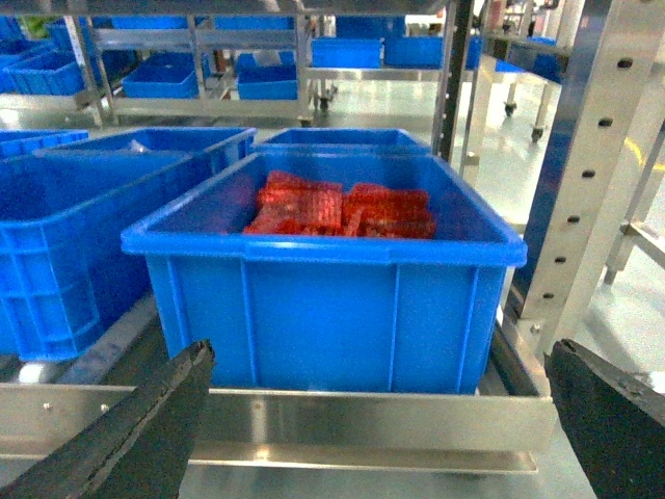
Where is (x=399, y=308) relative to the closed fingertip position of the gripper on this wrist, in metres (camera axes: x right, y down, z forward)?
(0.044, 0.021, 0.269)

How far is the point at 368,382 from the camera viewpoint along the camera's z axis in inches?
16.09

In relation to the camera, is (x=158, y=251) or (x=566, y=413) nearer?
(x=566, y=413)

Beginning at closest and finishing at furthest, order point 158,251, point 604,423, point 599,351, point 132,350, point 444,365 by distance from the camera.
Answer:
point 604,423, point 158,251, point 444,365, point 132,350, point 599,351

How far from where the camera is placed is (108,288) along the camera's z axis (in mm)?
506

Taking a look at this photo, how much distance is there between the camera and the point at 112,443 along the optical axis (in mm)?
66

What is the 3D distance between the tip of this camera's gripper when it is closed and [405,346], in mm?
300

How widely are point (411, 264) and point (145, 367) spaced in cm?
33.3

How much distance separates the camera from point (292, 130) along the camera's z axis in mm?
1195

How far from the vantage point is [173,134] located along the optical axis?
3.942ft

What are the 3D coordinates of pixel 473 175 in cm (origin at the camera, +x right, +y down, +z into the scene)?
(33.6, -21.0, 104.8)

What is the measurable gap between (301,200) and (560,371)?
0.647 m

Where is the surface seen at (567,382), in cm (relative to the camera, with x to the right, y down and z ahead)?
(5.1, 2.8, 9.3)

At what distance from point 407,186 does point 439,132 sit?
297 millimetres

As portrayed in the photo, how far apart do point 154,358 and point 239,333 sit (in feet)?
0.547

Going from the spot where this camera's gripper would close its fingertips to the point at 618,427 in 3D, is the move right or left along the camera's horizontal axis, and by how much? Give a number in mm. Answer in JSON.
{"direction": "right", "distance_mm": 44}

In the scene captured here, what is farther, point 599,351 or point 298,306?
point 599,351

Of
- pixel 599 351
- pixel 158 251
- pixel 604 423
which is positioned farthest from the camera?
pixel 599 351

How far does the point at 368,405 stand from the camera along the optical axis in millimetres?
390

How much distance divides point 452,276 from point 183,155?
620mm

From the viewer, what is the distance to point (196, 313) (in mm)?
388

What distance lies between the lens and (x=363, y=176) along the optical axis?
0.797 metres

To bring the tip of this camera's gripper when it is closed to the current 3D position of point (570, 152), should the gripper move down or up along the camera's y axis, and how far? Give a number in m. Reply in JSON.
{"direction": "up", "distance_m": 0.126}

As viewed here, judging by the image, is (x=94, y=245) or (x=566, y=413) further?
(x=94, y=245)

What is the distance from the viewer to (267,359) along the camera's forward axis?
15.85 inches

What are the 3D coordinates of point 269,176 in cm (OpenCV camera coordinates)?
(-12.8, -15.1, 76.4)

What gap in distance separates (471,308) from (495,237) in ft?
0.231
